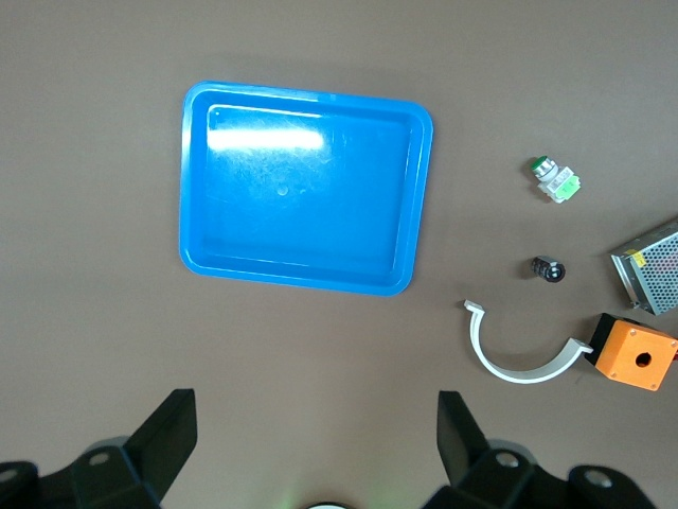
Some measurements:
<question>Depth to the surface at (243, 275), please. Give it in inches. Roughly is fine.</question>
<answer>23</answer>
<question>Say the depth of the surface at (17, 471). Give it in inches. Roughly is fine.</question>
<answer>4</answer>
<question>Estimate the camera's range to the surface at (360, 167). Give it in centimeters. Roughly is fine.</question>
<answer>58</answer>
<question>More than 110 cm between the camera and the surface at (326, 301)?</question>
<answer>Nope.</answer>
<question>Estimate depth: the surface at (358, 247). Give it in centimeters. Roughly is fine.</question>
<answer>60</answer>
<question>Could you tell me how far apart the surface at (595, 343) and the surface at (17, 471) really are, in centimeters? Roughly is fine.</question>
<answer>68</answer>
